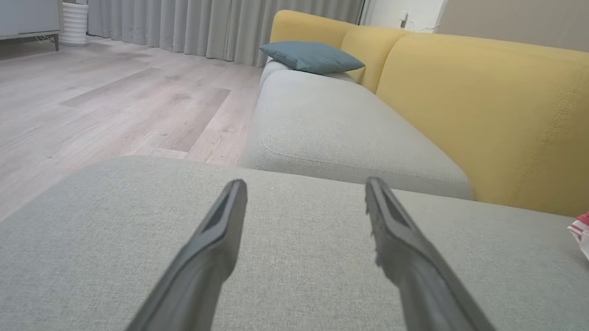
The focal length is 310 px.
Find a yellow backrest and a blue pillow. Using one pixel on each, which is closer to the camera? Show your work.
Yellow backrest: pixel (542, 115), depth ≈ 64.7 cm
Blue pillow: pixel (313, 57), depth ≈ 170.3 cm
Depths: 64.7 < 170.3
Closer to the camera: yellow backrest
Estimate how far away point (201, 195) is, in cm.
39.6
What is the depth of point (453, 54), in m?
1.03
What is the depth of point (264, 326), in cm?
24.1
